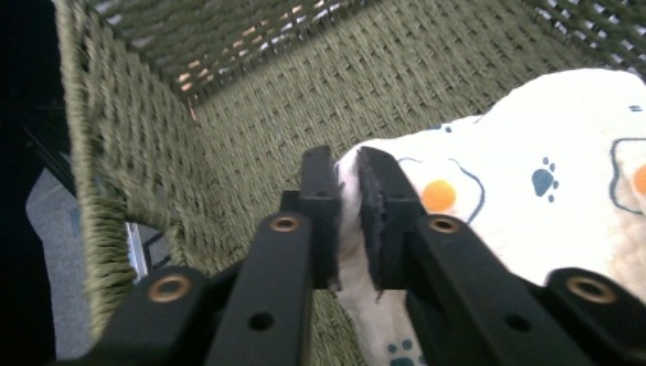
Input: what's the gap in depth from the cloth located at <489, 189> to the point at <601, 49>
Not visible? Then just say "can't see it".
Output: 8.0 cm
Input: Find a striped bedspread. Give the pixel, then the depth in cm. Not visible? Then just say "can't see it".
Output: can't see it
